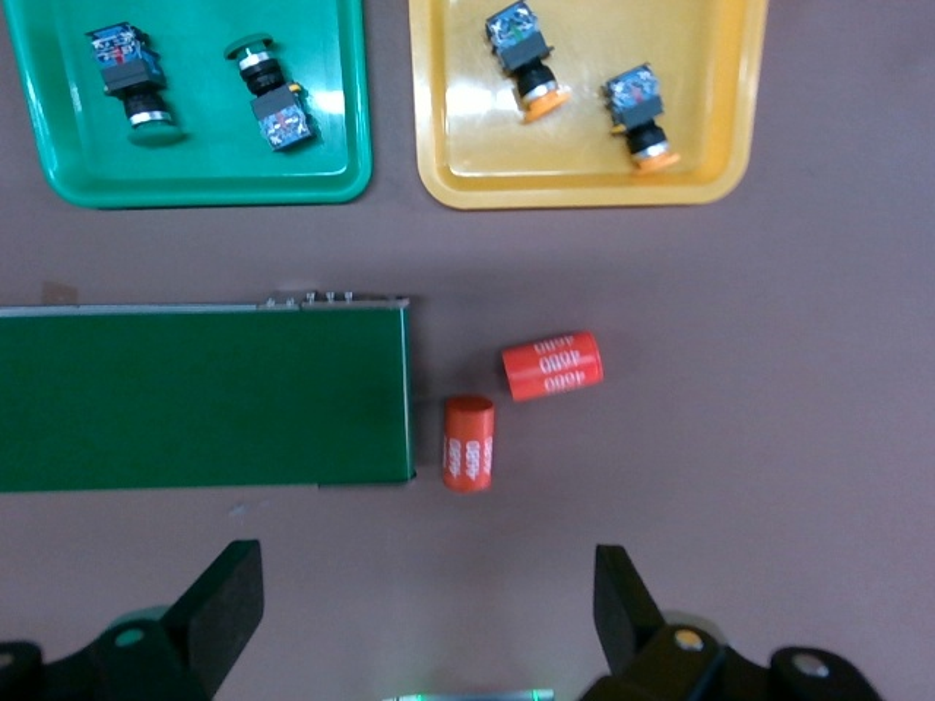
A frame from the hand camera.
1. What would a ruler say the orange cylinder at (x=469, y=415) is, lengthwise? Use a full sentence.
In real life, the orange cylinder at (x=469, y=415) is about 3.4 inches long.
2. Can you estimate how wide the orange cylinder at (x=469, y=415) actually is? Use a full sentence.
A gripper closing on the orange cylinder at (x=469, y=415) needs an opening of about 1.6 inches.
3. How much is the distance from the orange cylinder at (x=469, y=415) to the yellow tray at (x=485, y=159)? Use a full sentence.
Going straight from the orange cylinder at (x=469, y=415) to the yellow tray at (x=485, y=159) covers 8.5 inches.
